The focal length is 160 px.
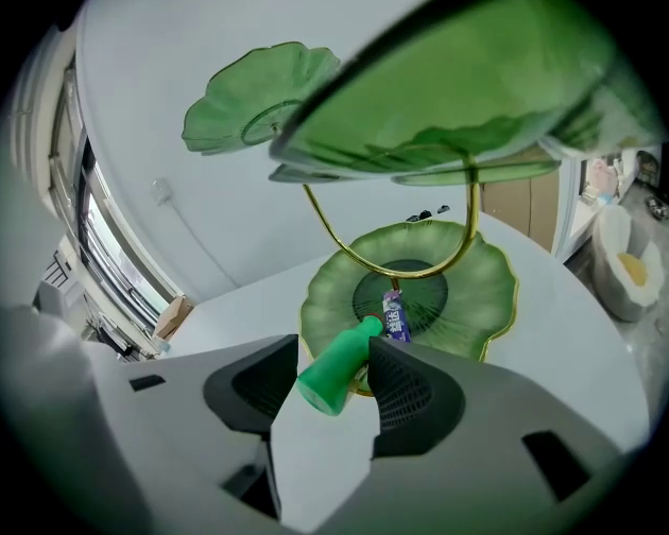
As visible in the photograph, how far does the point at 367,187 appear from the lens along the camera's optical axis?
448mm

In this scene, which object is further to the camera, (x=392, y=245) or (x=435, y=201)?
(x=435, y=201)

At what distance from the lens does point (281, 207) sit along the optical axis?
48.4cm

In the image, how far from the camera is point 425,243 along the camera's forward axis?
0.720 feet

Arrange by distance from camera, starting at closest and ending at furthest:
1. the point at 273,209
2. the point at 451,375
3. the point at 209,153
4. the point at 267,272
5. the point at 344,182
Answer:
1. the point at 451,375
2. the point at 209,153
3. the point at 344,182
4. the point at 273,209
5. the point at 267,272

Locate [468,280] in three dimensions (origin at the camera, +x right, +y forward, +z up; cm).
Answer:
(14.4, 14.3, -1.5)

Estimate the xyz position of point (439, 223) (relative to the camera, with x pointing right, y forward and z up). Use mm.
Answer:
(157, 210, 65)

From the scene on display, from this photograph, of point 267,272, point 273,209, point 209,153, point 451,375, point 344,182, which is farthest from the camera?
point 267,272

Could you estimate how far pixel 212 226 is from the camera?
0.513 metres

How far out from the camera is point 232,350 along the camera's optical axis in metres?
0.065

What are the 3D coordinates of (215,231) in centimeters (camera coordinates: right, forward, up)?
(-46.4, 52.6, 13.5)

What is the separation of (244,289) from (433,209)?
2.312 ft

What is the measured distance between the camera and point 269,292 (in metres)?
0.408

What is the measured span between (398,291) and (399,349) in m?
0.126

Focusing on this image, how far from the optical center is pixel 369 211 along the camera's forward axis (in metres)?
0.492

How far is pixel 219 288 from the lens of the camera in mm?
686

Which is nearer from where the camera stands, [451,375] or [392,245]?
[451,375]

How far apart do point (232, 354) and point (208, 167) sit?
0.617 metres

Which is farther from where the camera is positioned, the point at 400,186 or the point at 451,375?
the point at 400,186

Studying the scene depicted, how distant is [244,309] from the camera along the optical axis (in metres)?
0.401

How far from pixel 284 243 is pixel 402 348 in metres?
0.546

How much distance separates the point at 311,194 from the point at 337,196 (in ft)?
1.064

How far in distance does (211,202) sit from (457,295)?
0.699 meters
